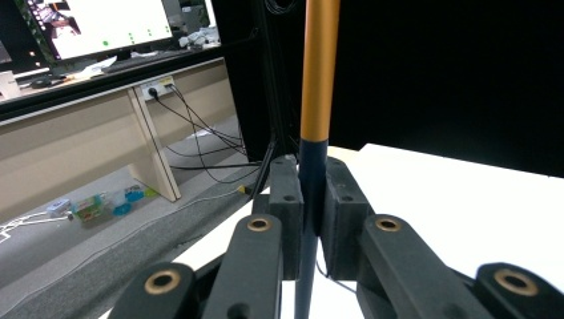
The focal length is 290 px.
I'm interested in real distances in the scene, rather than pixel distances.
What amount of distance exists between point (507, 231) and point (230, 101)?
160.2cm

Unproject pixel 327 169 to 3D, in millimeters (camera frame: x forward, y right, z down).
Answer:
(97, 15, 3)

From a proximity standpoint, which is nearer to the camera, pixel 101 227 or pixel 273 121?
pixel 273 121

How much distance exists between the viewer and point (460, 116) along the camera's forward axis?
88.5cm

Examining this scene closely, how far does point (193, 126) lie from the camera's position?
5.282 feet

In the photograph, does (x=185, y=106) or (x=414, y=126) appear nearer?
(x=414, y=126)

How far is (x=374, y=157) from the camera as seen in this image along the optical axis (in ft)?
1.584

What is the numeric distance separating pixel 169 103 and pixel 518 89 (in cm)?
139.5

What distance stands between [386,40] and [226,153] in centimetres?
142.8

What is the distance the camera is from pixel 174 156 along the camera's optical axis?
217.2 centimetres

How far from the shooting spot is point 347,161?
500mm

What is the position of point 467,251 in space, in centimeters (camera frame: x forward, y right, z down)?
(29.5, 19.1, 9.5)

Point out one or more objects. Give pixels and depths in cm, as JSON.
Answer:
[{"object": "pen", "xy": [311, 173], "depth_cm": 9.0}]

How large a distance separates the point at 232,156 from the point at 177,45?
78.5 cm

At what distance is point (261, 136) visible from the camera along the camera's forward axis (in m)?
1.497

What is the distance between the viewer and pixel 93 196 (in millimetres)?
1702

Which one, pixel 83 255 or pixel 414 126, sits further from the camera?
pixel 83 255

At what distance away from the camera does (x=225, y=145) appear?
2224 mm
